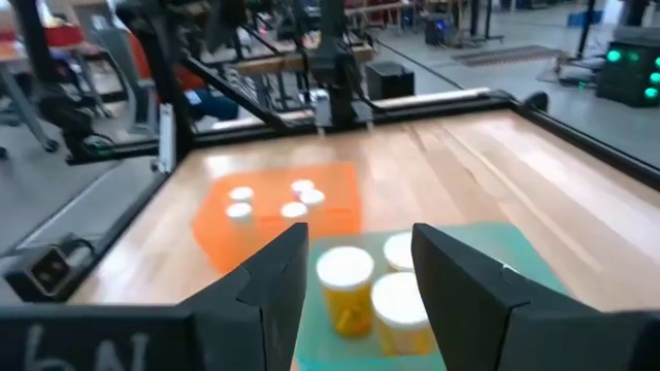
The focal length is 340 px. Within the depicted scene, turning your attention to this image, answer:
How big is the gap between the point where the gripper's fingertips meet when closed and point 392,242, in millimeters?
195

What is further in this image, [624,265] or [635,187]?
[635,187]

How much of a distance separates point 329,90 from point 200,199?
1.112ft

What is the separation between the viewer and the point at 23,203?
2.230 metres

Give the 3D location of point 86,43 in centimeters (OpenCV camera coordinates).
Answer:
(-217.1, -126.9, 293.5)

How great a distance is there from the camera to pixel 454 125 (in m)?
0.693

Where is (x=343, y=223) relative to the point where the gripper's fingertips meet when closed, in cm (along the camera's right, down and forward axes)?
(0.4, 2.0, 24.0)

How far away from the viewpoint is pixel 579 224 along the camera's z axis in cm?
38.8

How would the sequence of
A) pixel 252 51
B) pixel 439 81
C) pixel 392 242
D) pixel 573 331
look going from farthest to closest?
pixel 439 81 > pixel 252 51 > pixel 392 242 > pixel 573 331

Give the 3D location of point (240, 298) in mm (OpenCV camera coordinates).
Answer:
(-16, 21, 61)

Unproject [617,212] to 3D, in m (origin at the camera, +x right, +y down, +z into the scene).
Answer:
(0.345, 0.032, 0.396)

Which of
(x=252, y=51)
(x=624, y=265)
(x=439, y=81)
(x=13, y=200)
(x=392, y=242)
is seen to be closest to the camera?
(x=392, y=242)

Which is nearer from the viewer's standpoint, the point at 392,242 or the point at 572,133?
the point at 392,242

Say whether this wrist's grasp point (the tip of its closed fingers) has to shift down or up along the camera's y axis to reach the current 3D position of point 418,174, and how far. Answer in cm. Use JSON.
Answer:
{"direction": "up", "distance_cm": 3.7}

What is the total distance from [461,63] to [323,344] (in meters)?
4.047

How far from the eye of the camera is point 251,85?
1686mm

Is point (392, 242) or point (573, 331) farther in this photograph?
point (392, 242)

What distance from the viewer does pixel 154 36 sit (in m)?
0.425

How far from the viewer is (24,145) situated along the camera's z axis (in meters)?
3.411

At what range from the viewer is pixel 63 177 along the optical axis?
2565 mm

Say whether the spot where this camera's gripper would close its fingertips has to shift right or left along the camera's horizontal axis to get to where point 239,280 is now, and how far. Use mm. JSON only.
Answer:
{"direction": "left", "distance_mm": 29}

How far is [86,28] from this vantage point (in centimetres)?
287.7

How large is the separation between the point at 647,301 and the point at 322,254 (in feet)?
0.942

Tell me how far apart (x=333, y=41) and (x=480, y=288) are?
0.667 meters

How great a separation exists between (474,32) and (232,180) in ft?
15.954

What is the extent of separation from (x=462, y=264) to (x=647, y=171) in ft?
1.698

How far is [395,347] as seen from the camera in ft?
0.796
